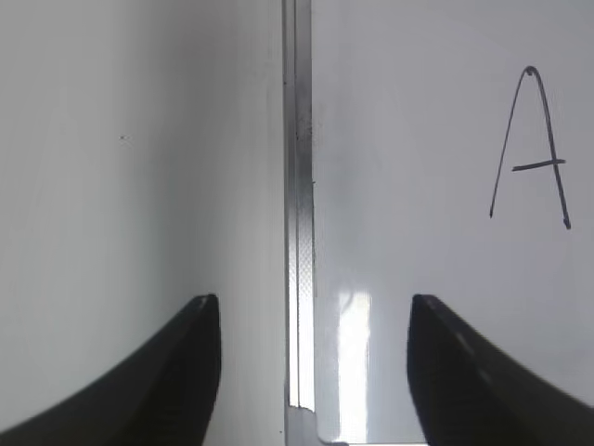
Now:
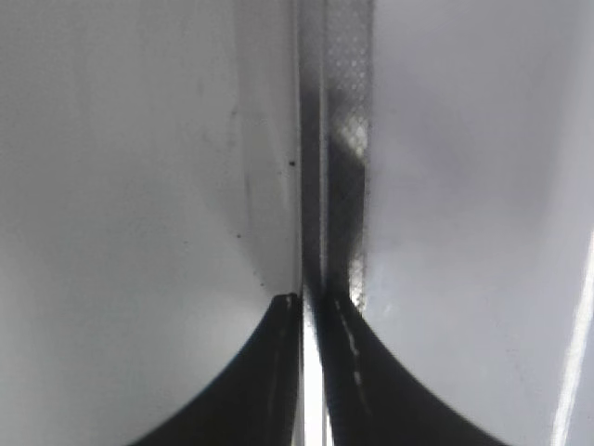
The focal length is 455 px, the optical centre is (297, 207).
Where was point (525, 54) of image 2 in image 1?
[364, 47]
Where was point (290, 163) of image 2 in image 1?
[285, 83]
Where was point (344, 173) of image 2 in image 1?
[304, 86]
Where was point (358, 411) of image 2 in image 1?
on the gripper
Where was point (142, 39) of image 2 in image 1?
[237, 41]
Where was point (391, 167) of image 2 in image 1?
[321, 85]
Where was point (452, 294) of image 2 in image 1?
[349, 138]
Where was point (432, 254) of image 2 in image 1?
[339, 120]
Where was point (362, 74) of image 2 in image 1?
[309, 52]
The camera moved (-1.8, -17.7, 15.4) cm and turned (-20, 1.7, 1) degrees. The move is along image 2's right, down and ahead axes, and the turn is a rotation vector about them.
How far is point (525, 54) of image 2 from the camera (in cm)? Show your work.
Same point in image 1: (364, 47)
Lens distortion: small
Corrected for the turn = (364, 47) rotated by (20, -1.7, -1) degrees = (358, -166)
Disparity in y = -166 - 54 = -220 px
Pixels from centre = -166 - 207 = -373 px
Depth = (focal length · move down - pixels from centre · move ahead) / disparity = (455 · (-17.7) - (-373) · 15.4) / (-220) = (-8053.5 - (-5744.2)) / (-220) = -2309.3 / (-220) = 10.5 cm
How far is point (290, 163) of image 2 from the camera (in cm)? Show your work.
Same point in image 1: (285, 83)
Lens distortion: small
Corrected for the turn = (285, 83) rotated by (20, -1.7, -1) degrees = (264, -114)
Disparity in y = -114 - 163 = -277 px
Pixels from centre = -114 - 207 = -321 px
Depth = (focal length · move down - pixels from centre · move ahead) / disparity = (455 · (-17.7) - (-321) · 15.4) / (-277) = (-8053.5 - (-4943.4)) / (-277) = -3110.1 / (-277) = 11.2 cm
